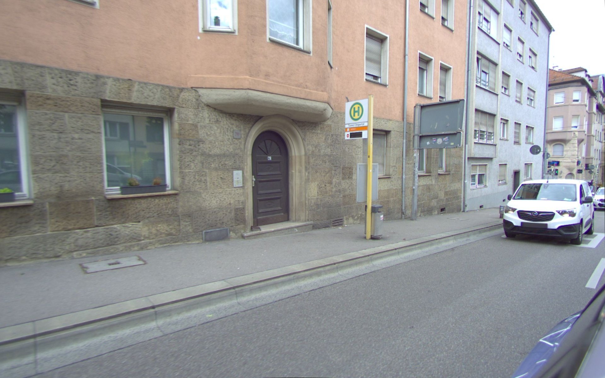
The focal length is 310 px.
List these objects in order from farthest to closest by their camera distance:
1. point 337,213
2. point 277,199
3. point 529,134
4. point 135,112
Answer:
1. point 529,134
2. point 337,213
3. point 277,199
4. point 135,112

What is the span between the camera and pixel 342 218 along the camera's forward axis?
918 cm

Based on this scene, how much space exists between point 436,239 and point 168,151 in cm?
663

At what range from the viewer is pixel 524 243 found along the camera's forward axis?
327 inches

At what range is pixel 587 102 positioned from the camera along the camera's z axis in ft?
128

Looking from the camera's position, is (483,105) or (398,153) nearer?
(398,153)

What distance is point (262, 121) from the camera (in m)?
7.14

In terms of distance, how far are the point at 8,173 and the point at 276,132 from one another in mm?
4998

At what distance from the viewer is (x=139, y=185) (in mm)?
5561

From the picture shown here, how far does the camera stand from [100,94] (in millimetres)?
5032

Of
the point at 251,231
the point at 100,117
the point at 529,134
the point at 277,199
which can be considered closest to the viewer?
the point at 100,117

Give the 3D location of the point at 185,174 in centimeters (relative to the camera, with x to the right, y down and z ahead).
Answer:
(-218, -21, 602)

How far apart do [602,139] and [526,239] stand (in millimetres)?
68001

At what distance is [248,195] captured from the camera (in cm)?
695

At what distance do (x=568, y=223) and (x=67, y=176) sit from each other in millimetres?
11290

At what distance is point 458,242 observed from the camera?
8398 mm

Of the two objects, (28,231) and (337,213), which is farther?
(337,213)

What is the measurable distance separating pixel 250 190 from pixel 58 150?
3.57 metres

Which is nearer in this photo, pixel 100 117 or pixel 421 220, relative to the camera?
pixel 100 117

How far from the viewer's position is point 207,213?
20.9 ft

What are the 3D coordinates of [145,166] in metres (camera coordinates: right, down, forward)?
(-2.90, -0.35, 5.92)

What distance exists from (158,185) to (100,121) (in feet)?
4.52

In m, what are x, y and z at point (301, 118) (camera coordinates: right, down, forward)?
(0.07, -1.62, 7.83)
